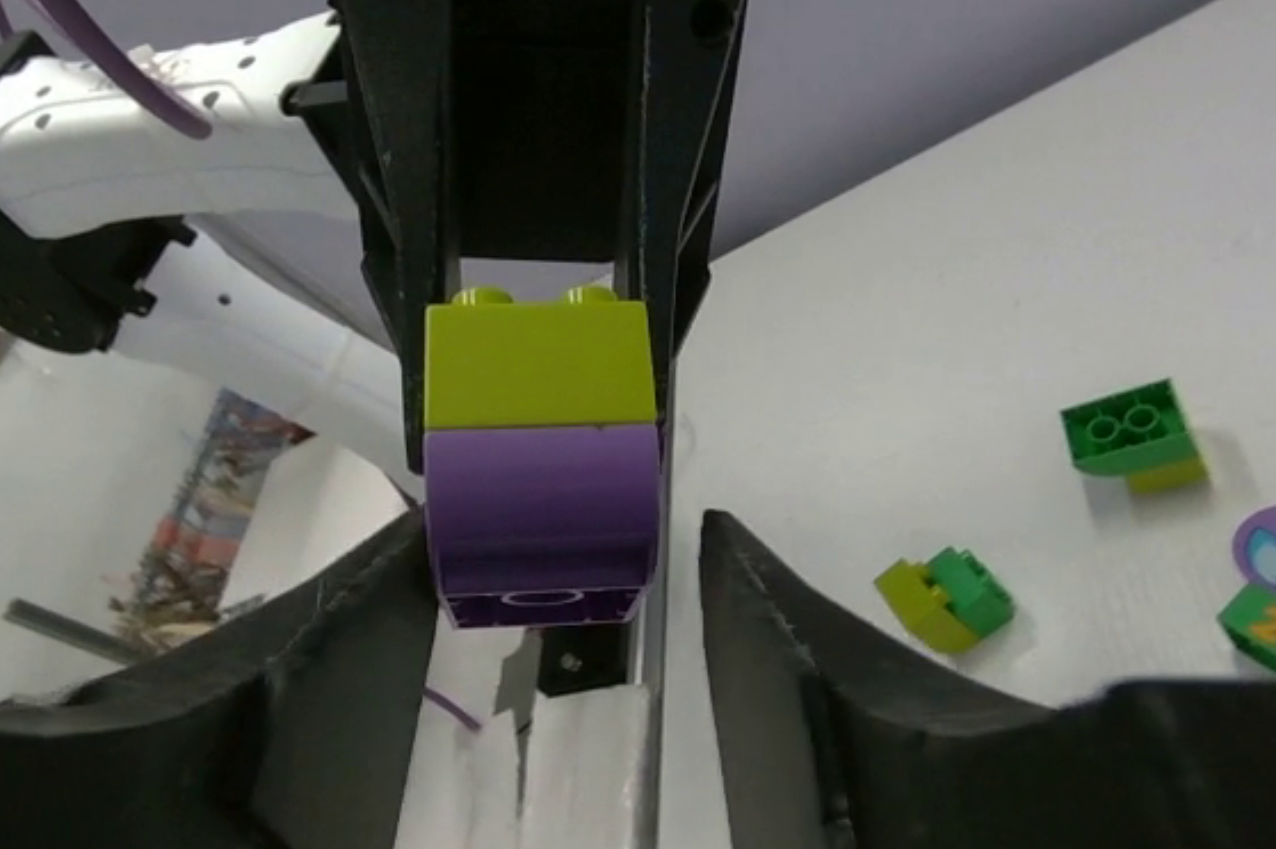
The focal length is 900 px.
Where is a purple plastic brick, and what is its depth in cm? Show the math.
Pixel: (539, 512)
Opposite edges: (429, 529), (657, 523)
Apparent span = √((657 - 429)² + (529 - 523)²) = 228 px
Physical span ≈ 3.1 cm
Distance = focal length · physical span / apparent span = 900 · 3.1 / 228 = 12.2 cm
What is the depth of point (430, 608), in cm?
14.2
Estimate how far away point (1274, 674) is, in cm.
34.6
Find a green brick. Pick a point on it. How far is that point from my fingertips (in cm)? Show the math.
Where the fingertips would meet: pixel (567, 526), depth ≈ 14.9 cm
Green brick: pixel (507, 364), depth ≈ 12.5 cm
Ahead = object depth - fingertip depth = 12.5 - 14.9 = -2.4 cm
Right of the fingertips ≈ -0.7 cm
Down from the fingertips ≈ -2.6 cm
Distance = √(ahead² + right² + down²) = √((-2.4)² + (-0.7)² + (-2.6)²) = 3.6 cm
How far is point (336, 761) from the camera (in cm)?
9.4
